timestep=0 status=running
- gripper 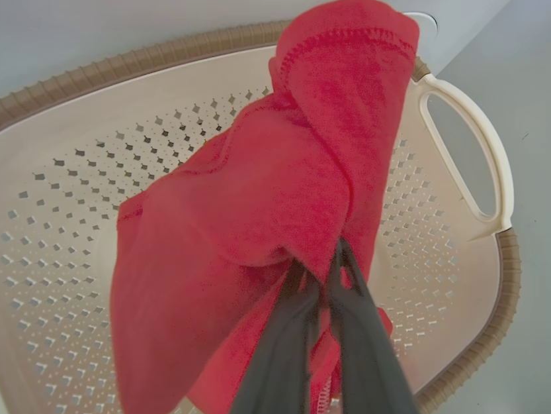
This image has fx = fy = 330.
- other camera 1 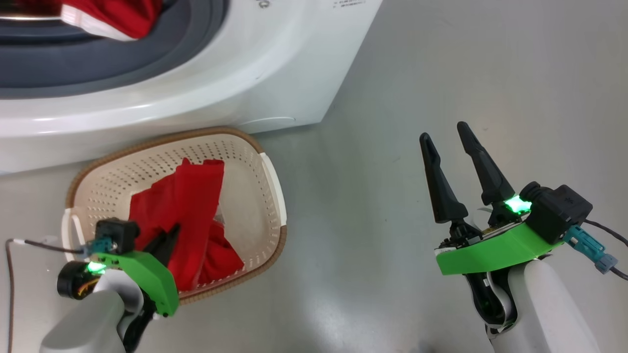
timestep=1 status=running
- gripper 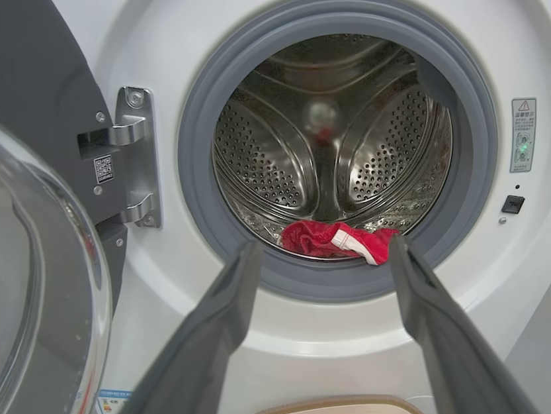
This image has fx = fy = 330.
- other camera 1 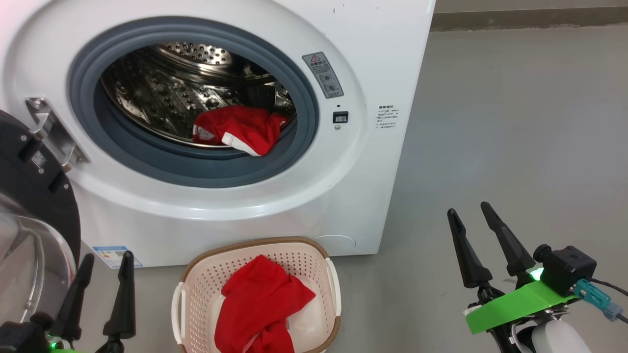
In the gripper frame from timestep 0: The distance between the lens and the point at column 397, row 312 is 231mm.
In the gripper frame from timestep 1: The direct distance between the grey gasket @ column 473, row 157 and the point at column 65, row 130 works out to 357mm.
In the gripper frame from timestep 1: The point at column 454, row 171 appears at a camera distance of 365mm.
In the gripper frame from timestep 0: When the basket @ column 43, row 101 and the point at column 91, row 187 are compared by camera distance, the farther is the point at column 91, row 187.
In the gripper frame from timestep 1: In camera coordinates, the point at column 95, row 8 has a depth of 251mm.
